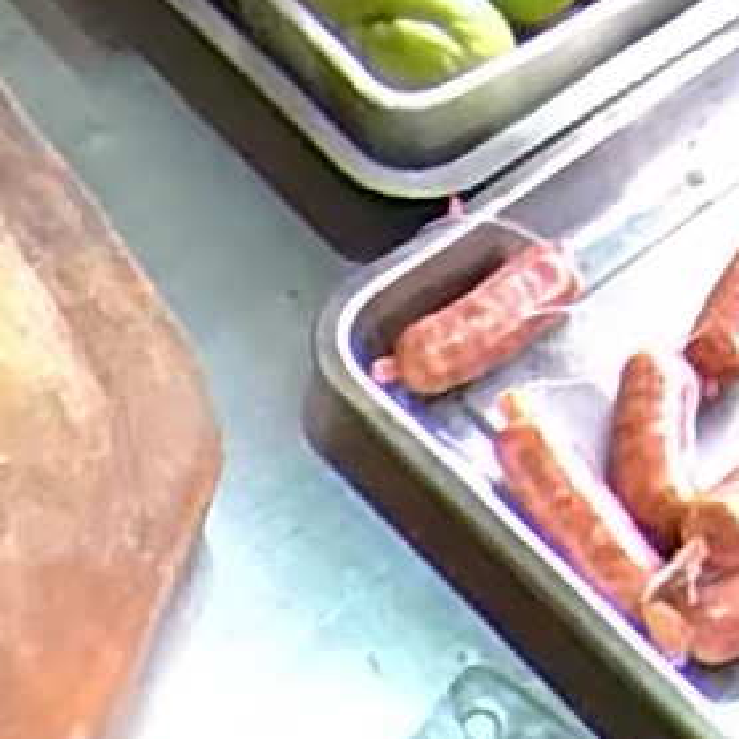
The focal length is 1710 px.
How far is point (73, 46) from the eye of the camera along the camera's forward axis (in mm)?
808

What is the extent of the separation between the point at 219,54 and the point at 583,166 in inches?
6.67

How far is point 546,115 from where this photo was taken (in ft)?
2.275

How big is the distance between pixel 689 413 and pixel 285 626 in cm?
16.7

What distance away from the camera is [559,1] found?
27.06 inches

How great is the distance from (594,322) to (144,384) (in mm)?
201

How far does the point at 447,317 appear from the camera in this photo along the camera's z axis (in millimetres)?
649

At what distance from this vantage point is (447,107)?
0.660 m

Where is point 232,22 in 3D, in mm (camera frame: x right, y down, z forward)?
(-59, -149, 734)

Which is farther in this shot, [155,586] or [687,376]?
[687,376]

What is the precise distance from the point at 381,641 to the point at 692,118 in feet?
0.855

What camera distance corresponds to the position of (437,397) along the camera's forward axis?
0.661 meters

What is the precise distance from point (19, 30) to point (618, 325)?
0.332 meters

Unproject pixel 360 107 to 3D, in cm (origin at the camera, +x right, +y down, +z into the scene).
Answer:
(-0.4, -10.2, 66.9)

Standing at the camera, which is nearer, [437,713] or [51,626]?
[51,626]

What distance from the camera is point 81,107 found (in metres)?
0.780

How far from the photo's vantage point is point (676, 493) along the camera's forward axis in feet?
1.976

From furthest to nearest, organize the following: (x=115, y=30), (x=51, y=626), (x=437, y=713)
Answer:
(x=115, y=30), (x=437, y=713), (x=51, y=626)

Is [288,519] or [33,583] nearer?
[33,583]

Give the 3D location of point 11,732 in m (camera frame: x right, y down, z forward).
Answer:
(-0.105, 0.107, 0.495)

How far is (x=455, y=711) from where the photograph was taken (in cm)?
59.1

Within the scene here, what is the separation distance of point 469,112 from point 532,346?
95 mm

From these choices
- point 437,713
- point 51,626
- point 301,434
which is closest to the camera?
point 51,626
